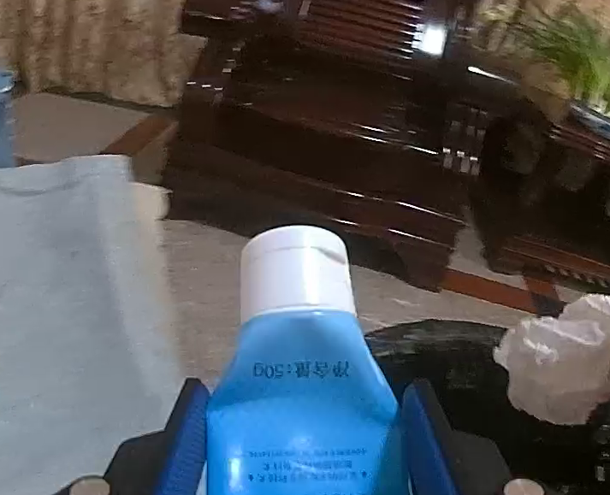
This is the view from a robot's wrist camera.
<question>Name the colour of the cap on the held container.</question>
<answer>White</answer>
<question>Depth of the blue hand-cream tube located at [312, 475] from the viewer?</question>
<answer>approximately 4.0 inches</answer>
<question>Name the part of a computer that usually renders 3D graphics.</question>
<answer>The graphics card (GPU)</answer>
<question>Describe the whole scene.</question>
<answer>A blue bottle with a white cap is held between two gripper fingers in a room with dark, glossy wooden furniture. A pale grey-blue cloth-like surface lies on the left, and a crumpled translucent plastic item sits on a dark surface on the right. A green plant is visible in the upper right corner.</answer>
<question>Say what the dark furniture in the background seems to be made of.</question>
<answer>Polished wood</answer>
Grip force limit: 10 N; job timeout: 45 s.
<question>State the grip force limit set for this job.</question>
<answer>The grip force limit is 10 N.</answer>
